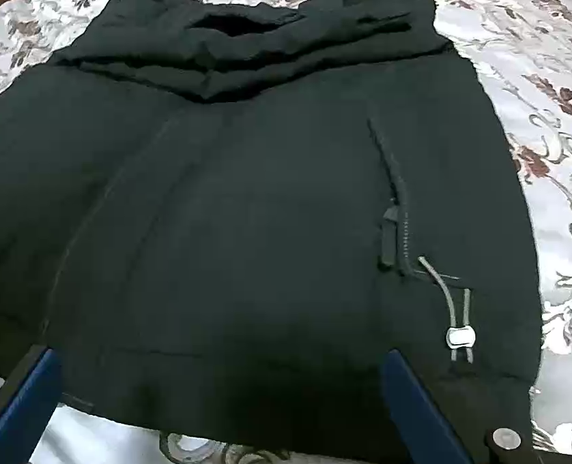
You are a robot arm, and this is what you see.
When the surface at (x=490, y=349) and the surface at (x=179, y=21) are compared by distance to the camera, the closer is the surface at (x=490, y=349).
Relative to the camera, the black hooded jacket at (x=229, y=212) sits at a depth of 28.2 cm.
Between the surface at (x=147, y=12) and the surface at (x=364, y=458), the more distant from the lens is the surface at (x=147, y=12).
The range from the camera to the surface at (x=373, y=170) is 29.3 cm.
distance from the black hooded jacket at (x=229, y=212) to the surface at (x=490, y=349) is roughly 18.4 cm
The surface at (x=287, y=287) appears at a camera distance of 23.4 cm.
